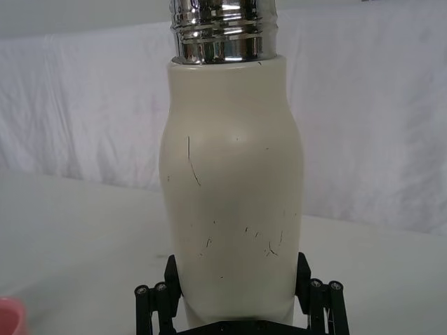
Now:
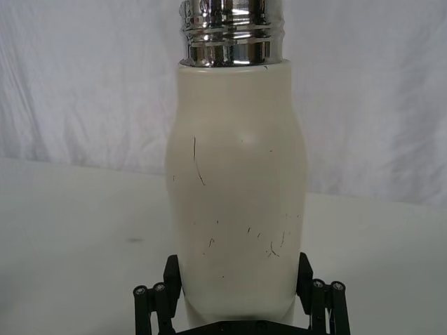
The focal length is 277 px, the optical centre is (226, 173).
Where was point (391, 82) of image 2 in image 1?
[398, 118]
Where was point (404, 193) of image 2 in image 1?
[413, 222]
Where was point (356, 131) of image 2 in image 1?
[365, 162]
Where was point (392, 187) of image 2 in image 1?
[401, 216]
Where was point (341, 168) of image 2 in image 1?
[351, 196]
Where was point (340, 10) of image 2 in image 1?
[349, 55]
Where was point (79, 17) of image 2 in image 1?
[117, 54]
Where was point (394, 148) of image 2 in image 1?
[402, 179]
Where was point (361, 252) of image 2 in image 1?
[365, 278]
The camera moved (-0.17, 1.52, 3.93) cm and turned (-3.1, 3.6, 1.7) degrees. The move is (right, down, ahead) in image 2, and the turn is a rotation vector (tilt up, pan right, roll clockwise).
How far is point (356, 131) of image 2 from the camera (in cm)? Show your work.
In image 1: (365, 162)
Lens distortion: small
With the camera's turn undone = (365, 162) rotated by (3.1, -3.6, -1.7) degrees = (344, 144)
Parallax in y = 144 − 131 = 13 px
Pixels from centre = 144 − 173 = -29 px
Depth = (focal length × move down − pixels from centre × move ahead) ÷ parallax = (277 × 1.52 − (-29) × 3.93) ÷ 13 = (421.04 − (-113.97)) ÷ 13 = 535.01 ÷ 13 = 41.2 cm
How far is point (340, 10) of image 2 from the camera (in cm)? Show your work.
In image 1: (349, 55)
Lens distortion: small
With the camera's turn undone = (349, 55) rotated by (3.1, -3.6, -1.7) degrees = (328, 37)
Parallax in y = 37 − 10 = 27 px
Pixels from centre = 37 − 173 = -136 px
Depth = (focal length × move down − pixels from centre × move ahead) ÷ parallax = (277 × 1.52 − (-136) × 3.93) ÷ 27 = (421.04 − (-534.48)) ÷ 27 = 955.52 ÷ 27 = 35.4 cm
